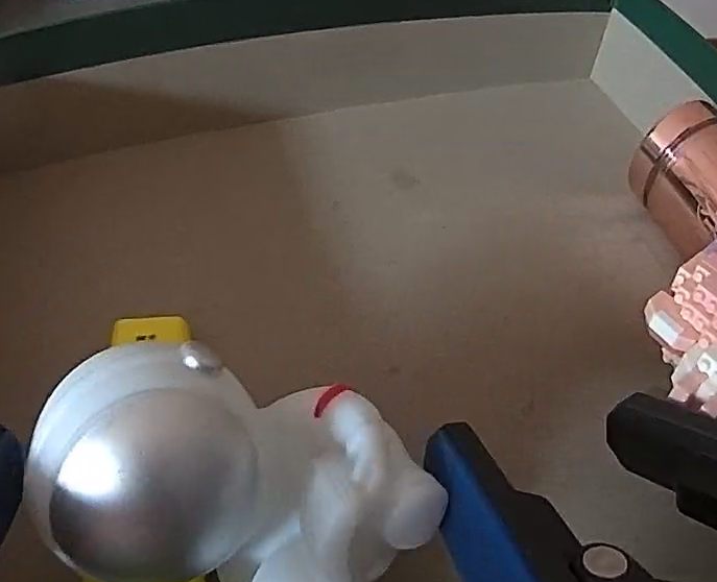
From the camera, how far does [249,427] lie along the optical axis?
0.10m

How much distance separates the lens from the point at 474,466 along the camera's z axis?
10.3 centimetres

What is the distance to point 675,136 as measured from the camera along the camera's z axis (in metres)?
0.20

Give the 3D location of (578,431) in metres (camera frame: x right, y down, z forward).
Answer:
(0.063, 0.039, 0.170)

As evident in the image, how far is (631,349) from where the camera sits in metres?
0.19

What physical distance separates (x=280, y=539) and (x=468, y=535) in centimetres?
3.1

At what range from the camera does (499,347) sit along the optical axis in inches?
7.23

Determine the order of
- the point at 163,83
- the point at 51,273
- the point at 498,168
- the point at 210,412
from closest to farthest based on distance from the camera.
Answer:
the point at 210,412, the point at 51,273, the point at 163,83, the point at 498,168

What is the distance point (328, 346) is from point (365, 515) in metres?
0.08

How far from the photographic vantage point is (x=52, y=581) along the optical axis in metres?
0.12

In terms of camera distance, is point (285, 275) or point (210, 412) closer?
point (210, 412)

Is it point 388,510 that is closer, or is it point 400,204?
point 388,510

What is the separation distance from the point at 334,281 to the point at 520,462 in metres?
0.07

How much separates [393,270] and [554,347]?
0.05 meters

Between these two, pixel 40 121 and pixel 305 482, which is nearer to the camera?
pixel 305 482

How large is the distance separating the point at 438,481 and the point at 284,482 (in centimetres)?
2.8

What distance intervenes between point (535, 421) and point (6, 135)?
0.19 meters

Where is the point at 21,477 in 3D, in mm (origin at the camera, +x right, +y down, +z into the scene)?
(-58, 34, 99)

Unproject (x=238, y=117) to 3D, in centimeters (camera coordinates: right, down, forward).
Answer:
(-4.2, -6.2, 22.2)

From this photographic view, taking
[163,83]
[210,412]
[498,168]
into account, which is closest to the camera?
[210,412]

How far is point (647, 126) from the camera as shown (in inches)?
9.90

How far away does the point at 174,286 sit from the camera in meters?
0.18

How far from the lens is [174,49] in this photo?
19.3 cm
